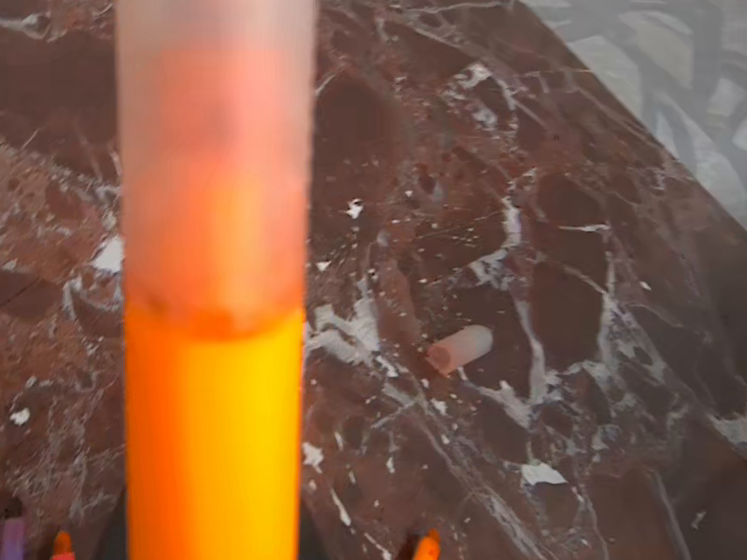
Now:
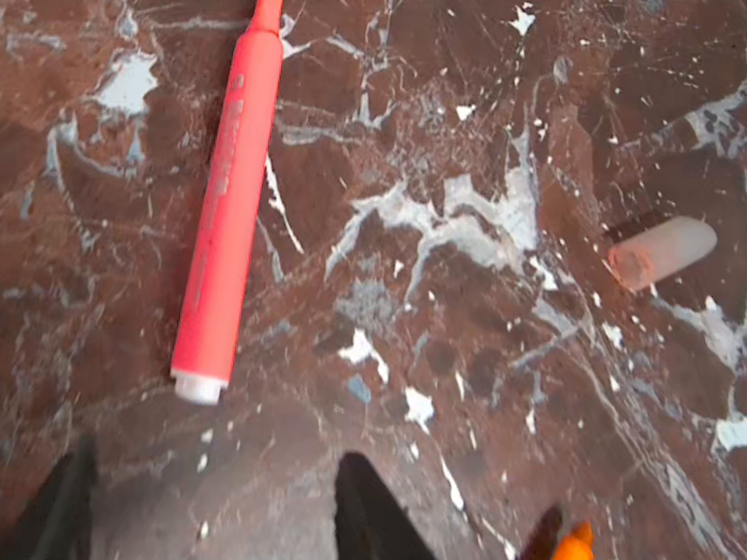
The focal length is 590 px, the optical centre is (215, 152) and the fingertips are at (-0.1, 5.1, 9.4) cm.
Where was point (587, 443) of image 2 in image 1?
[431, 480]
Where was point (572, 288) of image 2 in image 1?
[407, 376]
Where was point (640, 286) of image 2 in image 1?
[451, 372]
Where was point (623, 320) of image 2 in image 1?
[445, 396]
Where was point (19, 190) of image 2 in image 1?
[47, 319]
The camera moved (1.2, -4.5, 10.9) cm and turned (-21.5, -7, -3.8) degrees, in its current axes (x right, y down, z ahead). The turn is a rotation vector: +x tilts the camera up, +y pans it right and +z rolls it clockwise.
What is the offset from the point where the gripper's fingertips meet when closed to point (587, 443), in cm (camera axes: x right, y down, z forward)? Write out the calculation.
Same point in image 1: (431, 480)
Lens distortion: small
Corrected for the turn = (431, 480) rotated by (21.5, 7, 3.8) degrees = (470, 253)
Disparity in y = 253 − 443 = -190 px
Pixels from centre = 253 − 152 = 101 px
Depth = (focal length × move down − pixels from centre × move ahead) / disparity = (590 × (-4.5) − 101 × 10.9) / (-190) = (-2655 − 1100.9) / (-190) = -3755.9 / (-190) = 19.8 cm
Right of the camera ≈ 12.5 cm
Down from the camera ≈ 9.2 cm
Offset = (right, down, depth) − fingertips = (12.5, 9.2, 19.8) − (-0.1, 5.1, 9.4) = (12.6, 4.1, 10.4) cm
If I closed now, would that point be between the fingertips? no
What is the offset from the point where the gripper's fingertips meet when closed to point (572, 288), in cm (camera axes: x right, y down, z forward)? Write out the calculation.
Same point in image 1: (407, 376)
Lens distortion: small, but non-square pixels can throw off triangulation
Estimated depth ≈ 20.3 cm
Right of the camera ≈ 12.3 cm
Down from the camera ≈ 4.4 cm
Offset = (right, down, depth) − fingertips = (12.3, 4.4, 20.3) − (-0.1, 5.1, 9.4) = (12.4, -0.7, 10.9) cm
If I closed now, would that point be between the fingertips? no
